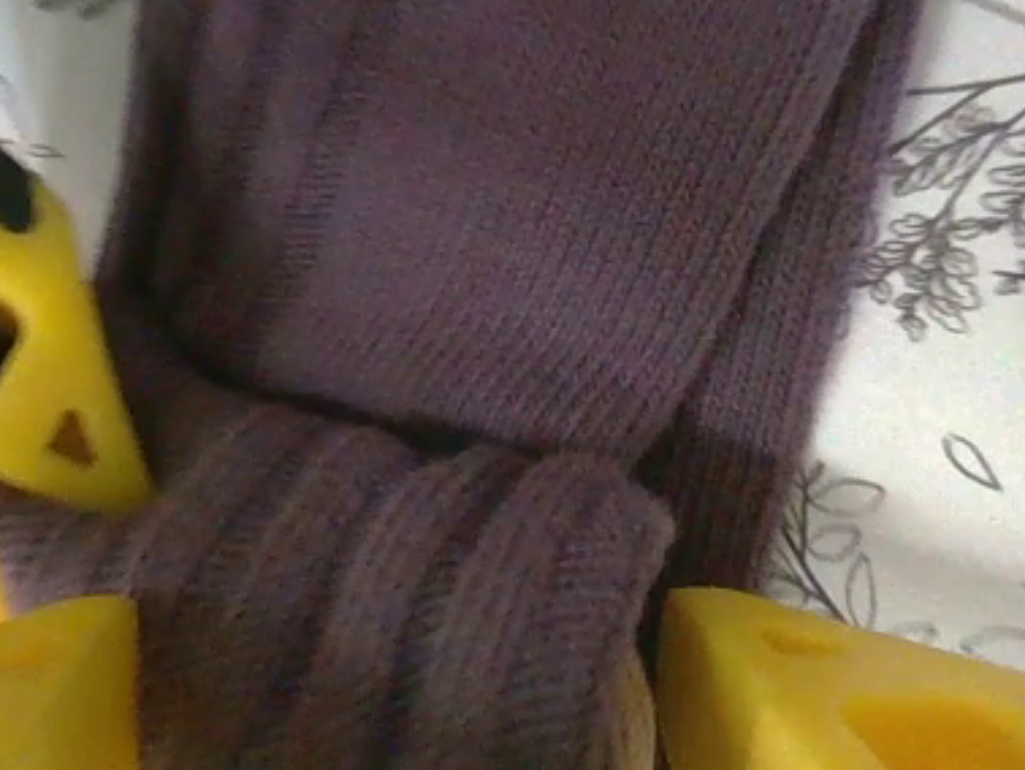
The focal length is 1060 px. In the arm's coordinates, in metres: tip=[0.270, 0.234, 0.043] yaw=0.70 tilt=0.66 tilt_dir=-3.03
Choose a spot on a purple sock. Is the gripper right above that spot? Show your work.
Purple sock: pixel (546, 134)
Spot straight below the gripper: (403, 643)
Gap right in the image: about 0.005 m
Gap up in the image: about 0.044 m
Image right, in the arm's axes = (cos(yaw), sin(yaw)) = (cos(0.70), sin(0.70)) = (0.765, 0.644)
Image up, in the arm's axes = (-sin(yaw), cos(yaw)) = (-0.644, 0.765)
Move = gap right * image right + gap up * image up = 0.005 * (0.765, 0.644) + 0.044 * (-0.644, 0.765) = (-0.025, 0.037) m
Target = tip + move = (0.270, 0.234) + (-0.025, 0.037) = (0.245, 0.271) m
Distance to move = sqrt((-0.025)^2 + 0.037^2) = 0.045 m
Lined up (within 0.02 m)? 0.045 >= 0.02, so no
